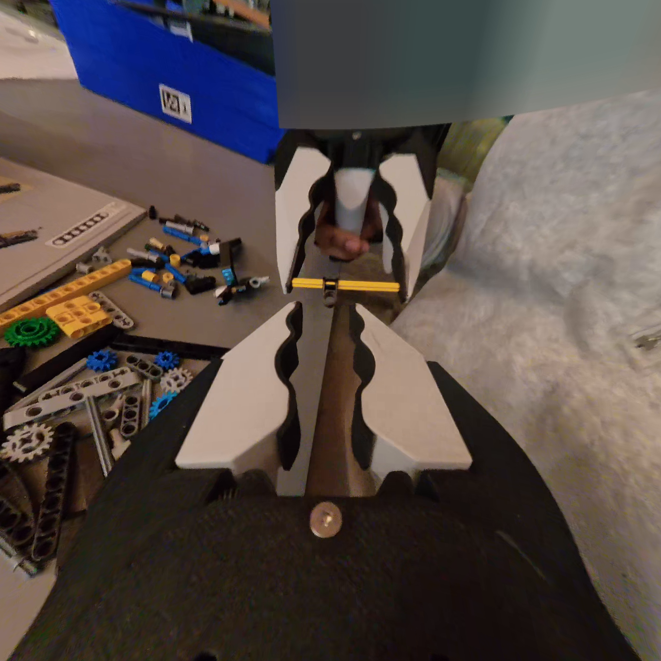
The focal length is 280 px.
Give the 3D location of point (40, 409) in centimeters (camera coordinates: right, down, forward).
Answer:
(-14.5, 4.0, 13.9)

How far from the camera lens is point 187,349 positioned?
185mm

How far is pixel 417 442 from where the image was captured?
6.8 cm

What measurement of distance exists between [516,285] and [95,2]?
536 mm

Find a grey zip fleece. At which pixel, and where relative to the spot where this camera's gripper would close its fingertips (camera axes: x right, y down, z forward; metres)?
[554, 286], offset (0.139, -0.013, 0.020)

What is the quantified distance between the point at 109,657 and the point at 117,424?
0.458 feet

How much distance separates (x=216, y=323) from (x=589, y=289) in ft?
0.776

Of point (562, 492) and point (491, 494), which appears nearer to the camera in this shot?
point (491, 494)

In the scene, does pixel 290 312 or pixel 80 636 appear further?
pixel 290 312

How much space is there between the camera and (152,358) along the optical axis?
0.581ft

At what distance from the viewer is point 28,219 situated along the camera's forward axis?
20.8cm

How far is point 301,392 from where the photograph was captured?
198 millimetres

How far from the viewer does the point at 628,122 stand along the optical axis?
0.497 ft

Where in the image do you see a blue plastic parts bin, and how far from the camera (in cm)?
[161, 67], 35.0 cm

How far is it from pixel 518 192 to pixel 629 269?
98mm

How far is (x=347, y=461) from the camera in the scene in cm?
18.6

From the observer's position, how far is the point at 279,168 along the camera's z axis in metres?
0.169

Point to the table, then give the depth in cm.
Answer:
(125, 161), 30.6 cm

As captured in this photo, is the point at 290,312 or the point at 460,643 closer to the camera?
the point at 460,643

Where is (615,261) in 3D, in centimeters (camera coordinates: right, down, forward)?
(14.4, -3.5, 14.0)
